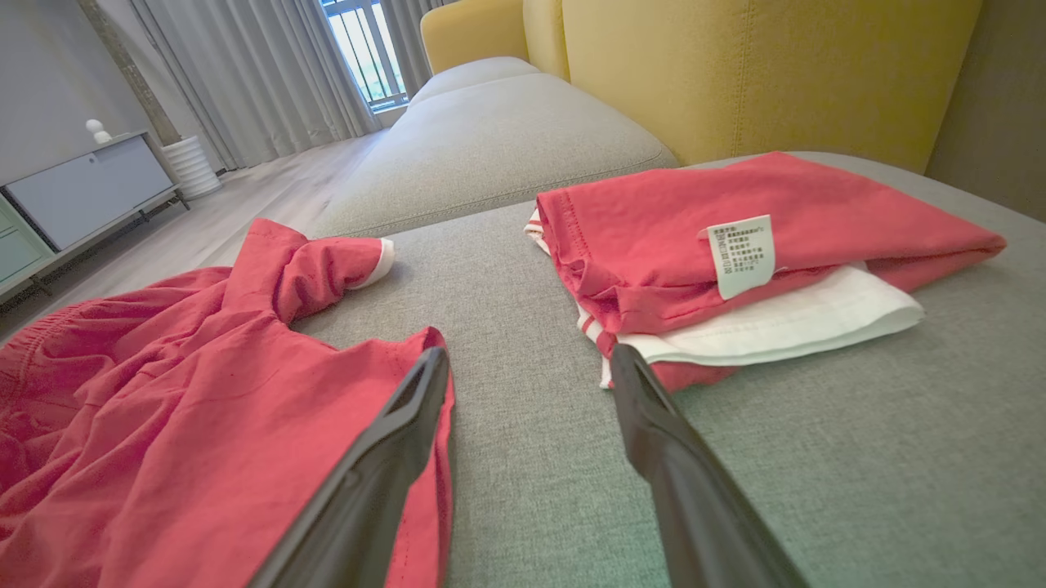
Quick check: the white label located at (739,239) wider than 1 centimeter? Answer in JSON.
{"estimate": true}

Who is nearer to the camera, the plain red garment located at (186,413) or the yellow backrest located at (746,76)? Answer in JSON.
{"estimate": "plain red garment"}

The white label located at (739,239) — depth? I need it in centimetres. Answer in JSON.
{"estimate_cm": 17.4}

